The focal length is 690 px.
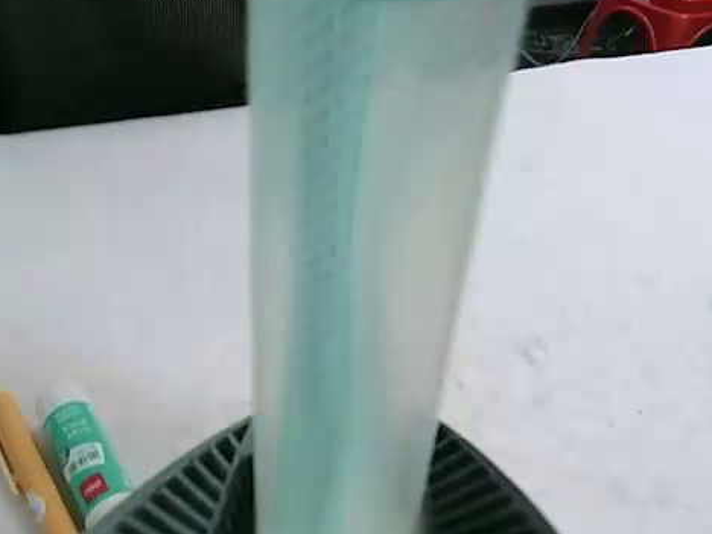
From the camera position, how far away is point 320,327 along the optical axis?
0.095 m

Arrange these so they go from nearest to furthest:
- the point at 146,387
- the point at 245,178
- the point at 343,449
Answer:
the point at 343,449, the point at 146,387, the point at 245,178

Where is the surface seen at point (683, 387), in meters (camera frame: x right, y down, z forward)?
(0.137, 0.051, 0.297)

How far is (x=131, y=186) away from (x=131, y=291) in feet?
0.308

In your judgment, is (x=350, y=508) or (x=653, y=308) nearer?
(x=350, y=508)

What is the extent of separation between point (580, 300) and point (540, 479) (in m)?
0.105

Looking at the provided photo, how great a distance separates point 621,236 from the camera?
0.369m

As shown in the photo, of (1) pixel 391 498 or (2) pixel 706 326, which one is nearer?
(1) pixel 391 498

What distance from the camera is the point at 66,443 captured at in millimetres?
260

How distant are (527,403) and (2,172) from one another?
0.344 m

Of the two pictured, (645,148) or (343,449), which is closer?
(343,449)

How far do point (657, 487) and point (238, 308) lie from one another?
195 millimetres

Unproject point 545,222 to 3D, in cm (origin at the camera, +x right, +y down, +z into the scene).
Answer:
(10.1, -2.3, 37.7)

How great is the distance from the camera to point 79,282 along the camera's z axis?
1.145 feet

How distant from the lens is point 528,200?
392 millimetres

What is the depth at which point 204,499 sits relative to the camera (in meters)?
0.102

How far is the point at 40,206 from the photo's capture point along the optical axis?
15.71 inches

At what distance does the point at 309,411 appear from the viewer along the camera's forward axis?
99mm

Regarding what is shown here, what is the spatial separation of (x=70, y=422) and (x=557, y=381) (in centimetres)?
20.3

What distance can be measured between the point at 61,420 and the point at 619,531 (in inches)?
8.47

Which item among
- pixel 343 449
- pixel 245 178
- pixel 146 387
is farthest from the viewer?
pixel 245 178

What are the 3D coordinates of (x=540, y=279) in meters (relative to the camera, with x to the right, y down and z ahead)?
(0.091, 0.006, 0.346)

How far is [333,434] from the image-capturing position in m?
0.100
